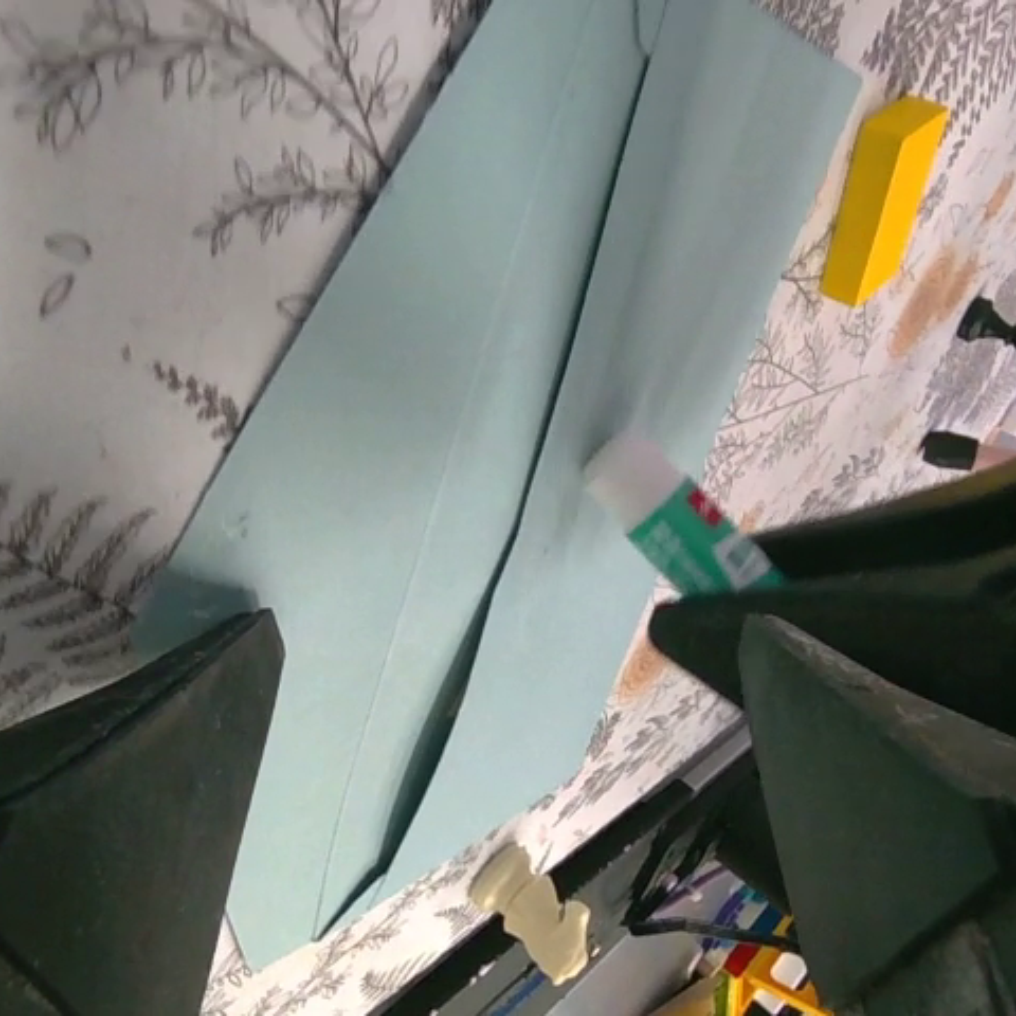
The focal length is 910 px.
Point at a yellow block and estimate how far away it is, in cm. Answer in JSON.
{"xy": [900, 132], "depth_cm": 22.5}
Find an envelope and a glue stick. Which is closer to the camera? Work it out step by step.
Envelope: at (538, 316), depth ≈ 16.6 cm
Glue stick: at (676, 523), depth ≈ 19.4 cm
Comparison: 16.6 < 19.4
Closer to the camera: envelope
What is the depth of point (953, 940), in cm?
7.5
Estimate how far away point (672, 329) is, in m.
0.207
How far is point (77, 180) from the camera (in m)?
0.093
